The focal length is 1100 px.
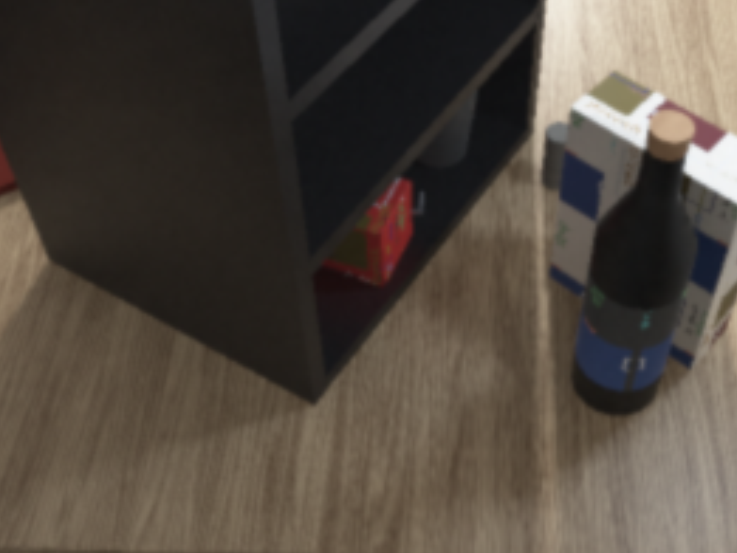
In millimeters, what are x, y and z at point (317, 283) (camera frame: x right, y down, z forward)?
(-43, 6, 991)

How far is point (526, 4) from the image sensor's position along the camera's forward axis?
0.98 m

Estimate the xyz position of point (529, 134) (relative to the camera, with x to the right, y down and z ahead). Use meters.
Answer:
(0.166, -0.147, 1.112)

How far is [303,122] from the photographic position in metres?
0.90

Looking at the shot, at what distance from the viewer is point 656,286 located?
77.1 centimetres

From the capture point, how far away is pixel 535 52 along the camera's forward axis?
1.02m

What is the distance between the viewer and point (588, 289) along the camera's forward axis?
2.713 feet

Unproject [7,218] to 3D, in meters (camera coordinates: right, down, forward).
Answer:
(-0.337, -0.056, 1.080)

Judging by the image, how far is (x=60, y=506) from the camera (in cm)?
89.1

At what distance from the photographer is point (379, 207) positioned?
947mm

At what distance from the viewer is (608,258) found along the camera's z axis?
775 millimetres

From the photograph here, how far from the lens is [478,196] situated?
3.482ft
